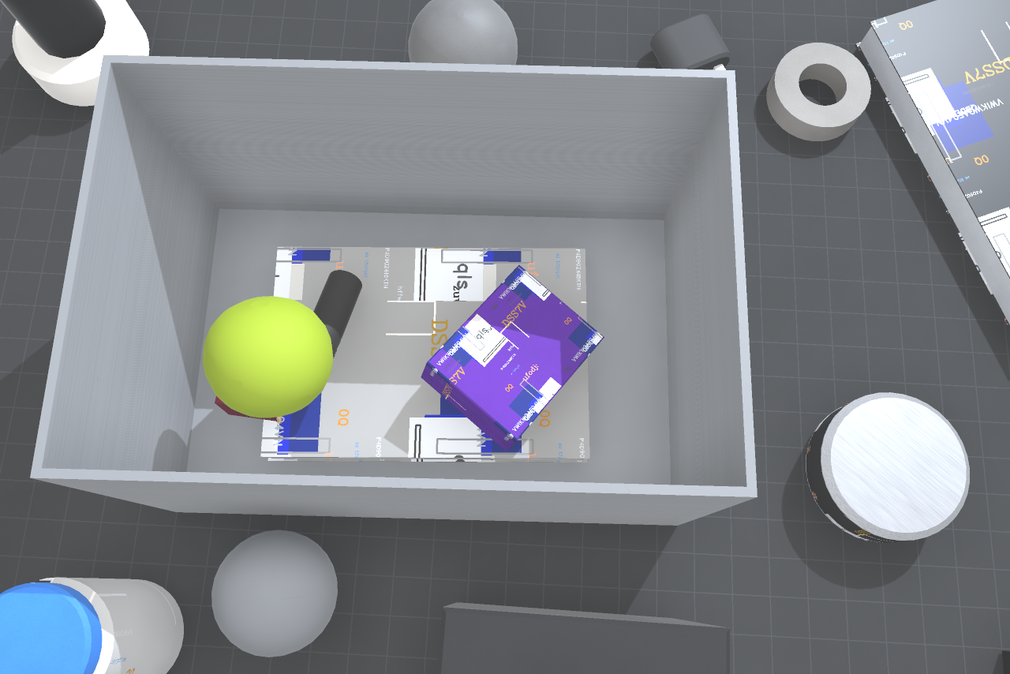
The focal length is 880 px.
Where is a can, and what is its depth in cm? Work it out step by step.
Pixel: (888, 469)
Edge pixels: (809, 483), (966, 452)
Span in pixels = sqrt((966 - 809)^2 + (483 - 452)^2) = 160 px
Physical span: about 8.8 cm
Distance = focal length * physical span / span in pixels = 880 * 8.8 / 160 = 48.4 cm
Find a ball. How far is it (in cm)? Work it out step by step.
Pixel: (463, 34)
Edge pixels: (410, 32), (514, 32)
Span in pixels = 514 - 410 = 104 px
Physical span: about 6.5 cm
Distance = focal length * physical span / span in pixels = 880 * 6.5 / 104 = 55.0 cm
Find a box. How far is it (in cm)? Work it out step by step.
Pixel: (511, 357)
Edge pixels: (461, 413), (560, 300)
Span in pixels = sqrt((560 - 461)^2 + (413 - 300)^2) = 150 px
Physical span: about 8.7 cm
Distance = focal length * physical span / span in pixels = 880 * 8.7 / 150 = 51.0 cm
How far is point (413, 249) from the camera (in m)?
0.551
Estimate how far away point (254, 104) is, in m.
0.450
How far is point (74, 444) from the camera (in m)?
0.391
